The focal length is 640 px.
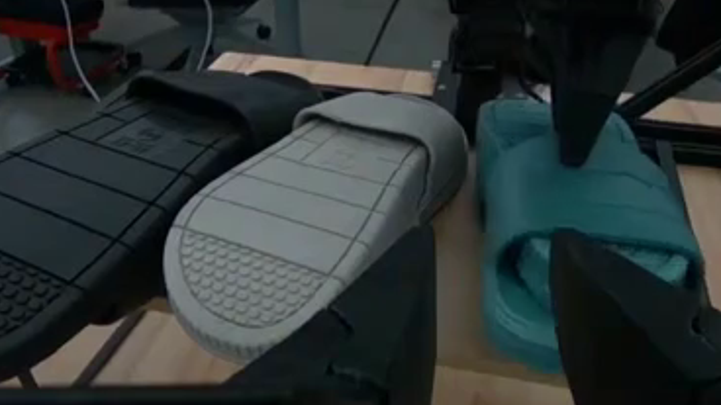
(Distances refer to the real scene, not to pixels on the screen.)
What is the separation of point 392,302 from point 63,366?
0.50m

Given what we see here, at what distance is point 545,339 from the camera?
26.7 cm

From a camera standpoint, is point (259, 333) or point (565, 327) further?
point (259, 333)

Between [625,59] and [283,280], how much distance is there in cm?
19.0

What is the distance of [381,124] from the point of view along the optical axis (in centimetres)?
39.8

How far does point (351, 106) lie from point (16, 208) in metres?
0.20

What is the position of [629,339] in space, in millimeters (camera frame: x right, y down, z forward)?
(30, 16, 70)

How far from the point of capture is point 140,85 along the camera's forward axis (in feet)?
1.39

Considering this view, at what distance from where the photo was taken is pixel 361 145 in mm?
386

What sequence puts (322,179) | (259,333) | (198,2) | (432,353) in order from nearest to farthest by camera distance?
(432,353)
(259,333)
(322,179)
(198,2)

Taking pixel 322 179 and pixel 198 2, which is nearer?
pixel 322 179

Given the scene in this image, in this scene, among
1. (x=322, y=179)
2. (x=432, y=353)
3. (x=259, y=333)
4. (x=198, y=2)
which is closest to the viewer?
(x=432, y=353)

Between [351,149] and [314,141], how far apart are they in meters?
0.03

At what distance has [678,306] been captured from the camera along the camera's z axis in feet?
0.23

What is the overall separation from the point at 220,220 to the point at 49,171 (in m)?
0.10

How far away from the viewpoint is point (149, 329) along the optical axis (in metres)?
0.54

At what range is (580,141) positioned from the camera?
0.30 m

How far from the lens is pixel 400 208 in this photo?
350mm

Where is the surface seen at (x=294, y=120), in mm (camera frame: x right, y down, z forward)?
(-41, -54, 414)

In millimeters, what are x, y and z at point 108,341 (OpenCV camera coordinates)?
(-195, 108, 533)

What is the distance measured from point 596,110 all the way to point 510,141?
0.06 m

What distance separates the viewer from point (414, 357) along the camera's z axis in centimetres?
7.8

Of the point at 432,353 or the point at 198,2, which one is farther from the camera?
the point at 198,2
